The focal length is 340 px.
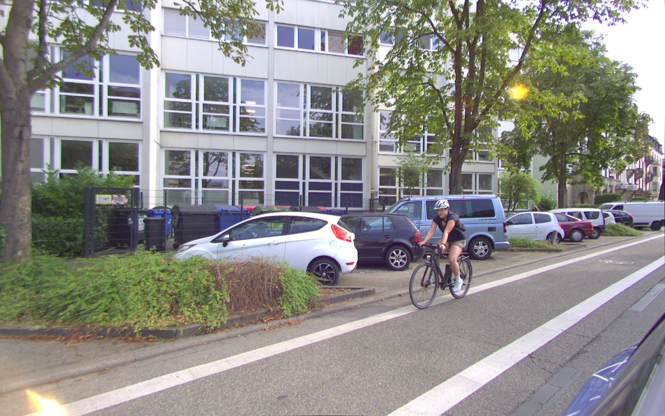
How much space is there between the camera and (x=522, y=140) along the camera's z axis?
2050 centimetres

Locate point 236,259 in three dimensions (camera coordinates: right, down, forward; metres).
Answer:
(-1.79, 1.04, 6.68)

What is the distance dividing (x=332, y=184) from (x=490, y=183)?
16.1 meters

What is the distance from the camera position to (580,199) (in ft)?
130

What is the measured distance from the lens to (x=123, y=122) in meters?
14.9

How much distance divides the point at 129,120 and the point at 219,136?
13.1 ft

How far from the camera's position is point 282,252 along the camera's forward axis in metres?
6.63

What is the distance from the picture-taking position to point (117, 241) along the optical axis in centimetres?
1136

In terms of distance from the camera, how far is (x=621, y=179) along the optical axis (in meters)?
53.7

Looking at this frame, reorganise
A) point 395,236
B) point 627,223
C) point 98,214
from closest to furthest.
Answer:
point 395,236 → point 98,214 → point 627,223

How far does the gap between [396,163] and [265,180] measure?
9963mm

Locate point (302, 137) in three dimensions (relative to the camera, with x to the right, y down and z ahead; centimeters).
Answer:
(-139, -344, 1841)

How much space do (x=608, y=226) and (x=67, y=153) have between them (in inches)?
1172

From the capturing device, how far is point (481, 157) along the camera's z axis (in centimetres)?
2822

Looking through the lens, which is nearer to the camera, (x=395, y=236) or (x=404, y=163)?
(x=395, y=236)

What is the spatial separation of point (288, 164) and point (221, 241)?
53.4 feet

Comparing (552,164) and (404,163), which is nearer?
(404,163)

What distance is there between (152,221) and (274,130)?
917 cm

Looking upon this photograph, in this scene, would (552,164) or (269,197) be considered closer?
(269,197)

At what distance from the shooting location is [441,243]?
5.75 metres

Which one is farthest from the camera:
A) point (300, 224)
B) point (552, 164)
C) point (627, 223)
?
point (627, 223)

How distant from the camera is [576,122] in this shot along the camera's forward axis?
22444 mm

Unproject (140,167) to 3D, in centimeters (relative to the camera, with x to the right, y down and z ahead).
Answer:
(-830, -155, 1518)
